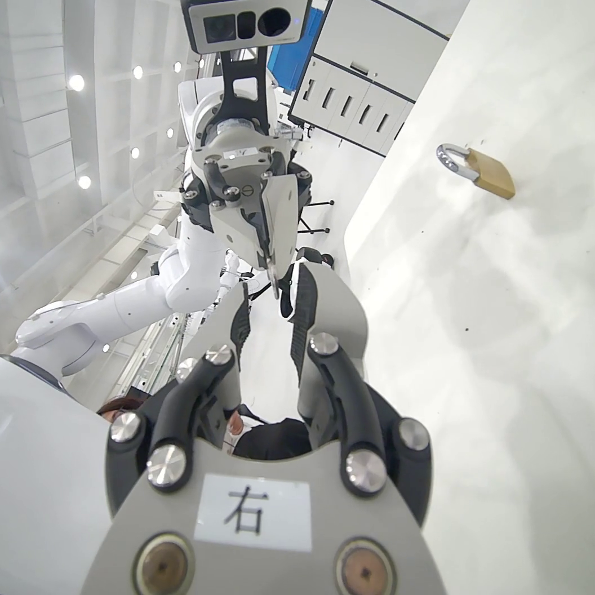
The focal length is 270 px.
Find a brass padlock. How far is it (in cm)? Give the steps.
Pixel: (480, 173)
Edge pixels: (436, 148), (514, 187)
Span in the image = √((514 − 436)² + (187 − 148)²) = 87 px
True span ≈ 6.6 cm
Distance = focal length × true span / span in the image = 270 × 6.6 / 87 = 20.5 cm
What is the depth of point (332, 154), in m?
4.11
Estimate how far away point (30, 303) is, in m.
4.26
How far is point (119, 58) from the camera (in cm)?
397.0
